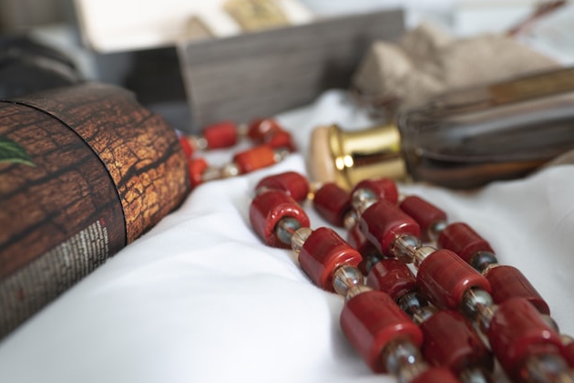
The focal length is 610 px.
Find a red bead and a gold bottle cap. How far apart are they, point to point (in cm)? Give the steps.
Red bead: at (519, 336), depth ~ 11.6 cm
Gold bottle cap: at (355, 154), depth ~ 19.8 cm
Offset across the image ~ 4.5 cm
Depth offset = 19.8 - 11.6 = 8.2 cm
Straight-line distance = sqrt(offset across the image**2 + depth offset**2) = sqrt(4.5**2 + 8.2**2) = 9.4 cm
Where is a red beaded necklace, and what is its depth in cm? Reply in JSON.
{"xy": [230, 138], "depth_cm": 24.6}
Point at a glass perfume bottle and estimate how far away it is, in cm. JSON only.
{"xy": [493, 125], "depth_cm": 18.4}
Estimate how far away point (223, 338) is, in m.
0.12
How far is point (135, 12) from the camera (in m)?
0.34
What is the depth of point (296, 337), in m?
0.12
